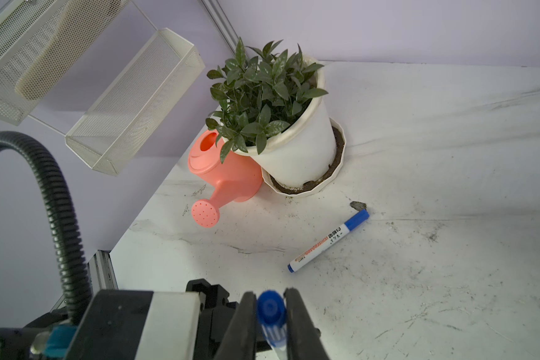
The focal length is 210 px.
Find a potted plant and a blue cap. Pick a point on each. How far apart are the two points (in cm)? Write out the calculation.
Potted plant: pixel (285, 104), depth ≈ 25.5 cm
Blue cap: pixel (362, 215), depth ≈ 29.3 cm
Difference in the image plane ≈ 17.2 cm
Depth difference = 29.3 − 25.5 = 3.8 cm
Straight-line distance = √(difference in the image plane² + depth difference²) = √(17.2² + 3.8²) = 17.6 cm
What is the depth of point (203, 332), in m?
0.15
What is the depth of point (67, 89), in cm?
45.6
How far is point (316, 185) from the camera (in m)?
0.35
